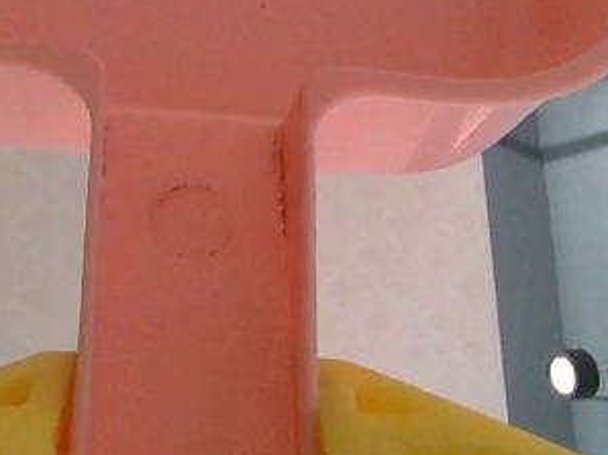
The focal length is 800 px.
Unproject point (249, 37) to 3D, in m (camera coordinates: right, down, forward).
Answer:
(-0.010, -0.034, 0.140)

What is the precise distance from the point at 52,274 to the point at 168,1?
1.931ft

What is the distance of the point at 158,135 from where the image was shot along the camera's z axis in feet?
0.30

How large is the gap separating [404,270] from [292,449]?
766 mm

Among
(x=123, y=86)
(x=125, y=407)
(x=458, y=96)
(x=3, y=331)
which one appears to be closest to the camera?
(x=125, y=407)

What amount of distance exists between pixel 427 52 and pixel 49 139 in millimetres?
72

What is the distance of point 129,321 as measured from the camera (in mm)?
84

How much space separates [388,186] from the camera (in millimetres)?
847

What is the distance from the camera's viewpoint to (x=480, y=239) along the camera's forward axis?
2.916 ft

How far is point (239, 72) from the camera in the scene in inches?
5.44

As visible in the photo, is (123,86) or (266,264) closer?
(266,264)

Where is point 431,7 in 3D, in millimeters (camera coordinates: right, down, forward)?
(23, -41, 148)

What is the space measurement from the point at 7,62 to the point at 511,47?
9.5 centimetres

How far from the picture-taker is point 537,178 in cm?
319.6

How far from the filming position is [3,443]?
2.80 inches

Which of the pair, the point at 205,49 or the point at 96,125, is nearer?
the point at 96,125

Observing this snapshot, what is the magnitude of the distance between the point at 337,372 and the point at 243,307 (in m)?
0.01

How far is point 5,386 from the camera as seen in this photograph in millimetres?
82

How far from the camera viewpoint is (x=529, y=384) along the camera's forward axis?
9.838 ft

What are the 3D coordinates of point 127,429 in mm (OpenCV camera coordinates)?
(-18, 20, 81)

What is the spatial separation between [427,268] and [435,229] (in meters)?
0.04

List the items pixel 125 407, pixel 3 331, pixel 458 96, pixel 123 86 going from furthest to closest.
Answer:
1. pixel 3 331
2. pixel 123 86
3. pixel 458 96
4. pixel 125 407

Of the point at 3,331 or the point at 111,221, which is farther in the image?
the point at 3,331
